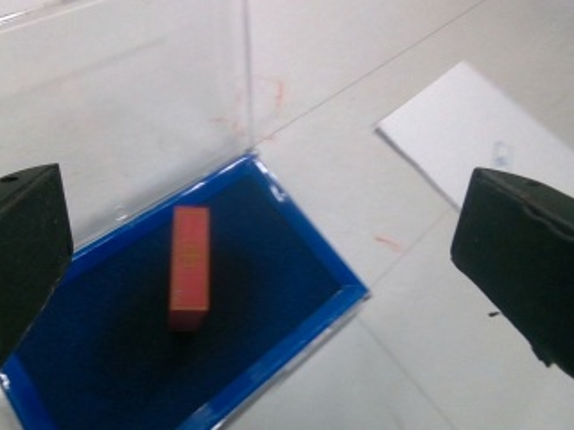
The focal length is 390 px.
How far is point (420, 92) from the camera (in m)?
0.24
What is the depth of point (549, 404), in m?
0.17
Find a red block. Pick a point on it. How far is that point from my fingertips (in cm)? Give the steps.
Where the fingertips would meet: at (252, 198), depth: about 10.8 cm
Red block: at (189, 294), depth: about 11.1 cm
Forward = object depth - fingertip depth = 11.1 - 10.8 = 0.3 cm
Right of the fingertips: about -1.8 cm
Down from the fingertips: about 2.7 cm
Total distance = sqrt(forward^2 + right^2 + down^2) = sqrt(0.3^2 + (-1.8)^2 + 2.7^2) = 3.3 cm
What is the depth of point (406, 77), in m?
0.25
